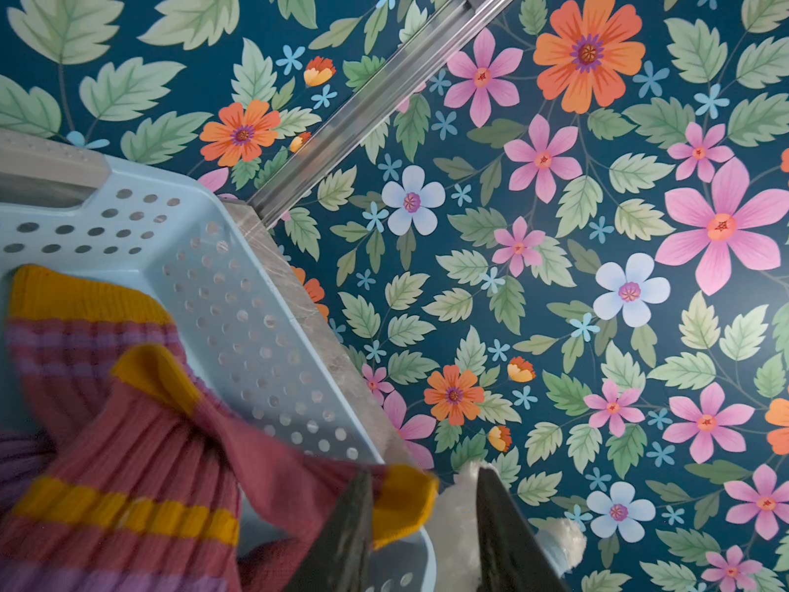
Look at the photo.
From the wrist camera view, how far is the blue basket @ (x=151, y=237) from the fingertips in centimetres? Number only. 25.1
